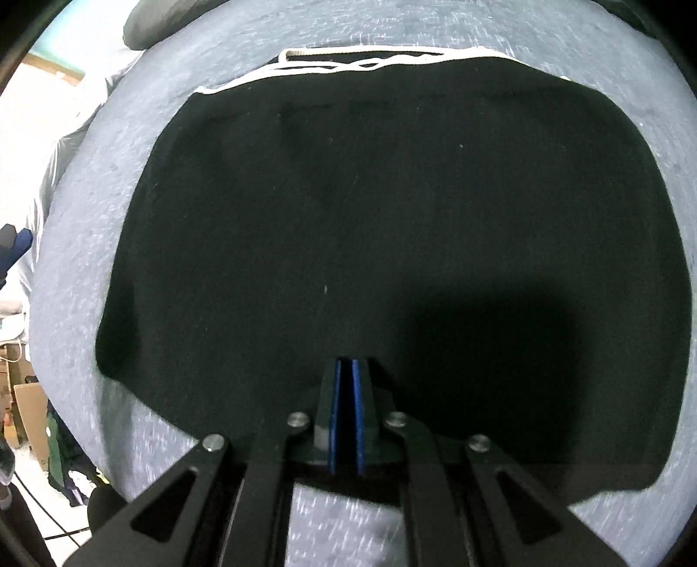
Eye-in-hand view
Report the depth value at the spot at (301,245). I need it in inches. 5.9
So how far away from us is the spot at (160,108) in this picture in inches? 10.4
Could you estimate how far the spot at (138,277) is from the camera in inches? 7.2
